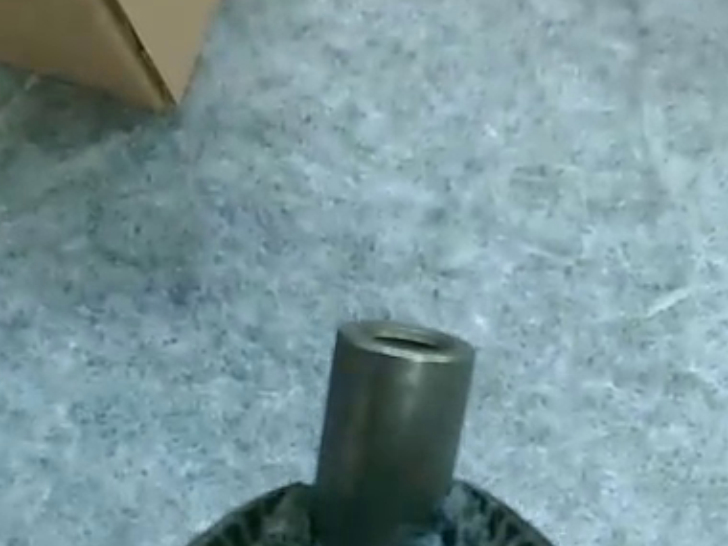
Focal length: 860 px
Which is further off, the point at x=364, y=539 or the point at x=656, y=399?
I'd go with the point at x=656, y=399.
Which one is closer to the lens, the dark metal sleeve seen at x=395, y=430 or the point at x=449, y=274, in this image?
The dark metal sleeve seen at x=395, y=430, by the look of it.
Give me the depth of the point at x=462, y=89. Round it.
Close to 19 cm.
